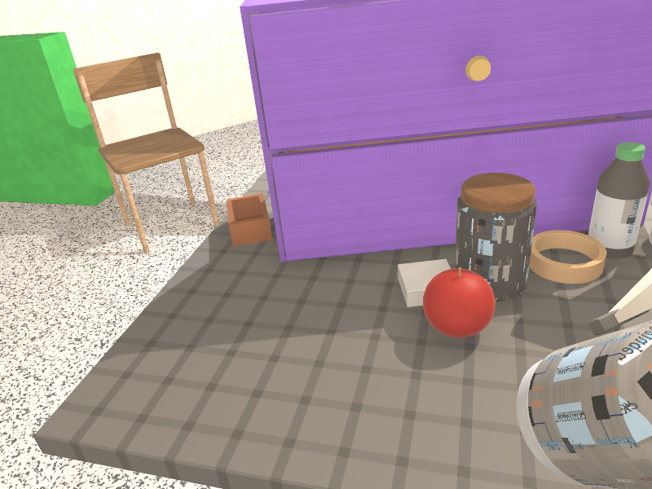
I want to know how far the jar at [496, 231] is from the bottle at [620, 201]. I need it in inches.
approximately 7.6 inches
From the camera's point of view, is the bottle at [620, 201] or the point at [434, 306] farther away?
the bottle at [620, 201]
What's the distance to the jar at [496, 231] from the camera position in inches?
approximately 22.8 inches
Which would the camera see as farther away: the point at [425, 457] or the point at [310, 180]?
the point at [310, 180]
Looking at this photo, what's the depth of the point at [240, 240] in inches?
approximately 31.5 inches
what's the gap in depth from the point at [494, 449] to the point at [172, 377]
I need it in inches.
approximately 4.4 inches
